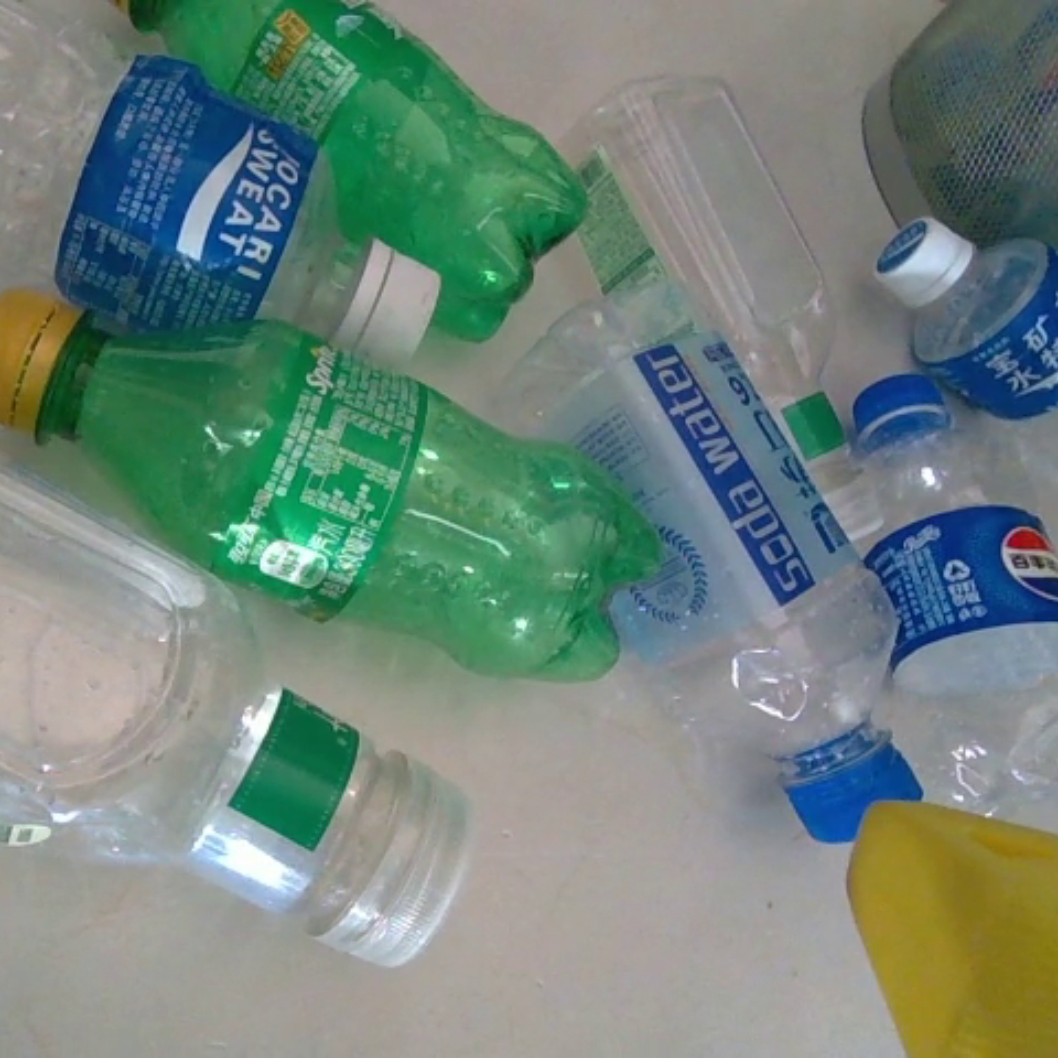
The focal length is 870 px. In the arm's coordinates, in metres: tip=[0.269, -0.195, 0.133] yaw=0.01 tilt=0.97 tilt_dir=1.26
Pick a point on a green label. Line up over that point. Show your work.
Green label: pixel (292, 792)
Spot straight below the gripper: (235, 891)
Offset right in the image ≈ 0.006 m
Offset up in the image ≈ 0.017 m
Image right, in the arm's axes = (cos(yaw), sin(yaw)) = (cos(0.01), sin(0.01)) = (1.000, 0.010)
Image up, in the arm's axes = (-sin(yaw), cos(yaw)) = (-0.010, 1.000)
Move = offset right · image right + offset up · image up = 0.006 · (1.000, 0.010) + 0.017 · (-0.010, 1.000) = (0.006, 0.017) m
New position = tip + move = (0.269, -0.195) + (0.006, 0.017) = (0.275, -0.178) m
Distance to move = √(0.006² + 0.017²) = 0.018 m
Lined up already (within 0.02 m)? 0.018 < 0.02, so yes
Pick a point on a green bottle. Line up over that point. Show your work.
Green bottle: pixel (320, 479)
Spot straight below the gripper: (235, 891)
Offset right in the image ≈ 0.006 m
Offset up in the image ≈ 0.078 m
Image right, in the arm's axes = (cos(yaw), sin(yaw)) = (cos(0.01), sin(0.01)) = (1.000, 0.010)
Image up, in the arm's axes = (-sin(yaw), cos(yaw)) = (-0.010, 1.000)
Move = offset right · image right + offset up · image up = 0.006 · (1.000, 0.010) + 0.078 · (-0.010, 1.000) = (0.005, 0.078) m
New position = tip + move = (0.269, -0.195) + (0.005, 0.078) = (0.274, -0.117) m
Distance to move = √(0.005² + 0.078²) = 0.078 m
Lined up already (within 0.02 m)? 0.078 ≥ 0.02, so no
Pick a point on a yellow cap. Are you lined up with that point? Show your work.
Yellow cap: pixel (16, 347)
Spot straight below the gripper: (235, 891)
Offset right in the image ≈ -0.056 m
Offset up in the image ≈ 0.103 m
Image right, in the arm's axes = (cos(yaw), sin(yaw)) = (cos(0.01), sin(0.01)) = (1.000, 0.010)
Image up, in the arm's axes = (-sin(yaw), cos(yaw)) = (-0.010, 1.000)
Move = offset right · image right + offset up · image up = -0.056 · (1.000, 0.010) + 0.103 · (-0.010, 1.000) = (-0.057, 0.102) m
New position = tip + move = (0.269, -0.195) + (-0.057, 0.102) = (0.212, -0.093) m
Distance to move = √((-0.057)² + 0.102²) = 0.117 m
Lined up (within 0.02 m)? 0.117 ≥ 0.02, so no
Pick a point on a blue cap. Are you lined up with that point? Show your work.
Blue cap: pixel (829, 803)
Spot straight below the gripper: (235, 891)
Offset right in the image ≈ 0.158 m
Offset up in the image ≈ 0.024 m
Image right, in the arm's axes = (cos(yaw), sin(yaw)) = (cos(0.01), sin(0.01)) = (1.000, 0.010)
Image up, in the arm's axes = (-sin(yaw), cos(yaw)) = (-0.010, 1.000)
Move = offset right · image right + offset up · image up = 0.158 · (1.000, 0.010) + 0.024 · (-0.010, 1.000) = (0.158, 0.026) m
New position = tip + move = (0.269, -0.195) + (0.158, 0.026) = (0.427, -0.169) m
Distance to move = √(0.158² + 0.026²) = 0.160 m
Lined up (within 0.02 m)? 0.160 ≥ 0.02, so no
